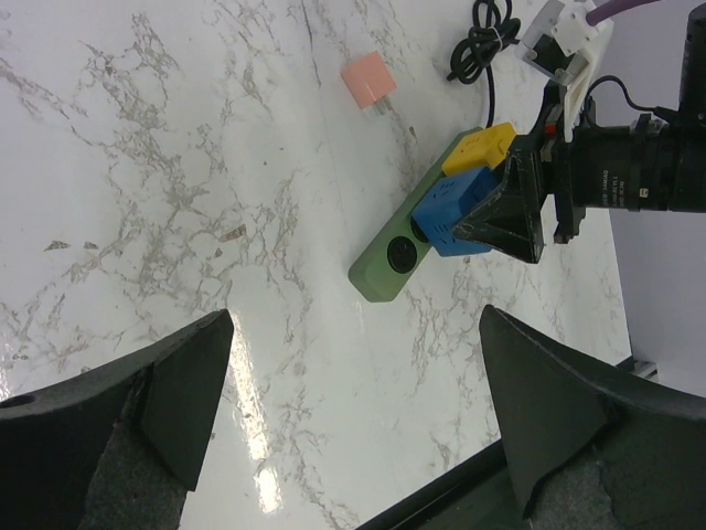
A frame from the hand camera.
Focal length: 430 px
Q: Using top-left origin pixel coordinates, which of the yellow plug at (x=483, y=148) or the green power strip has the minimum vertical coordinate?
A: the yellow plug
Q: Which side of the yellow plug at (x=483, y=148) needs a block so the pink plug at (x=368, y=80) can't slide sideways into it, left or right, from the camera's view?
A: left
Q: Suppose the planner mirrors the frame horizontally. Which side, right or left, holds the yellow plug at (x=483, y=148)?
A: left
